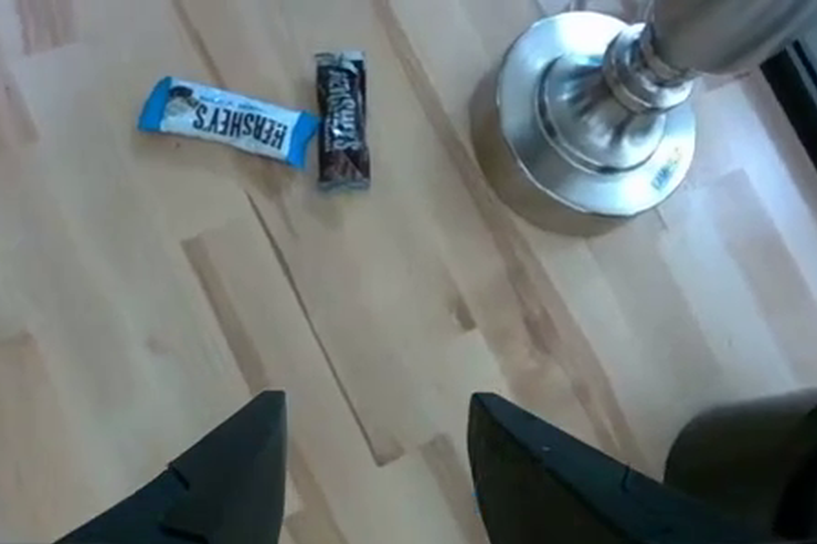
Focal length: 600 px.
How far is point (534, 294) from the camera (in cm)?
34.8
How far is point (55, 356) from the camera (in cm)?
29.9
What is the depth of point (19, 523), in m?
0.284
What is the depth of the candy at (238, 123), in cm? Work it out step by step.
Actual size ≈ 8.7 cm
Opposite edges: (147, 101), (307, 140)
Size in pixels = √((307 − 147)² + (140 − 101)²) = 165 px
Distance = focal length × actual size ÷ size in pixels = 600 × 8.7 ÷ 165 = 31.6 cm
